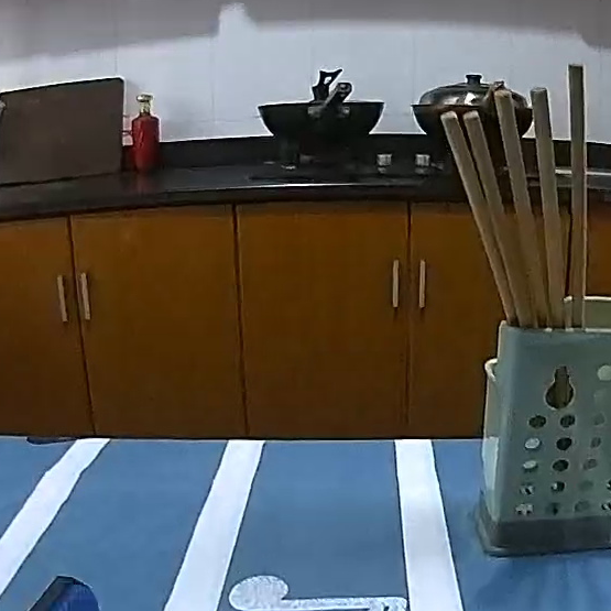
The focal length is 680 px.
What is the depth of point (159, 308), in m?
1.464
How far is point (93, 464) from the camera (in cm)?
49.0
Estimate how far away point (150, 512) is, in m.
0.430
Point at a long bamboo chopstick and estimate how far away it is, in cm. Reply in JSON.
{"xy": [472, 123], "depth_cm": 27.3}
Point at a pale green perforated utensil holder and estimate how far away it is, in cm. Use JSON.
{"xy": [595, 416], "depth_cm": 36.6}
